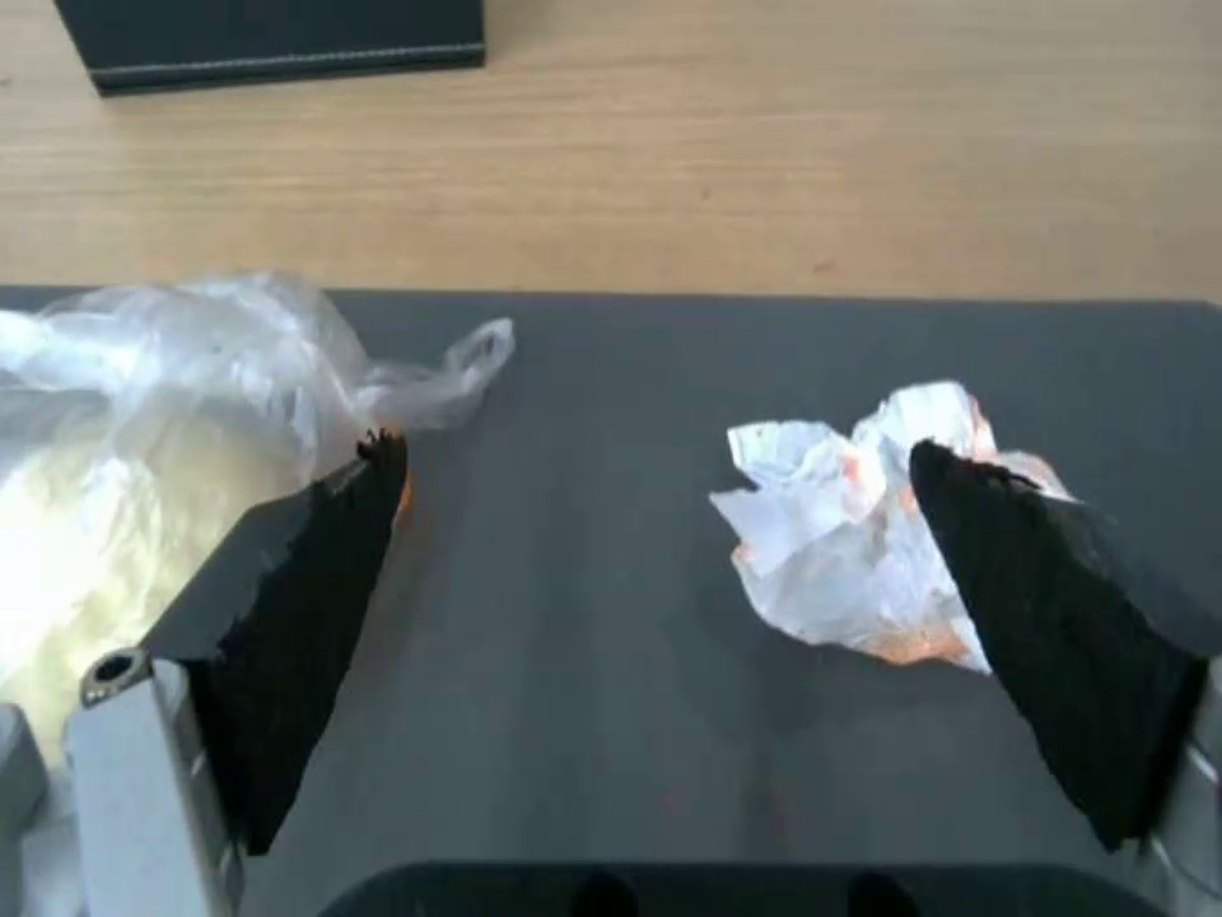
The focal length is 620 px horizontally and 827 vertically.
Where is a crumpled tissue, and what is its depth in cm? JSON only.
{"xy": [854, 534], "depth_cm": 17.0}
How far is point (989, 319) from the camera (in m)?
0.249
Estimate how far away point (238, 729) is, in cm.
7.4
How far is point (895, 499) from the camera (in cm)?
17.8
